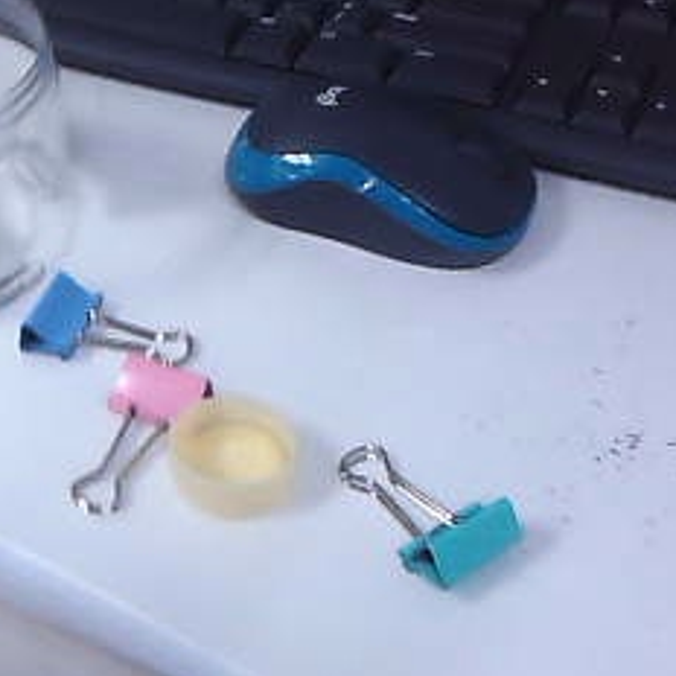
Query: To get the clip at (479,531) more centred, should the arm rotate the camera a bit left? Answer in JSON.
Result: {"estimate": "no"}
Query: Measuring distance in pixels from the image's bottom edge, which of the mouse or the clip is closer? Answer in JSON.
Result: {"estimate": "the clip"}
